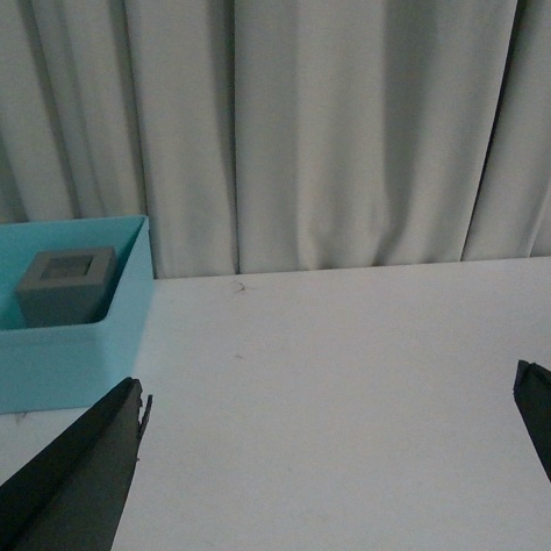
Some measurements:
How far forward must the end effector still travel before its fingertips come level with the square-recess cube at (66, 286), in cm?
34.1
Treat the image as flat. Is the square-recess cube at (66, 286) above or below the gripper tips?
above
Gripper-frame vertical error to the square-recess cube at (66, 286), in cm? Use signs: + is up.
-18.3
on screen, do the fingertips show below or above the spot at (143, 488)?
above
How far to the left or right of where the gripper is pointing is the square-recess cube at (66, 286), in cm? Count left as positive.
22.7
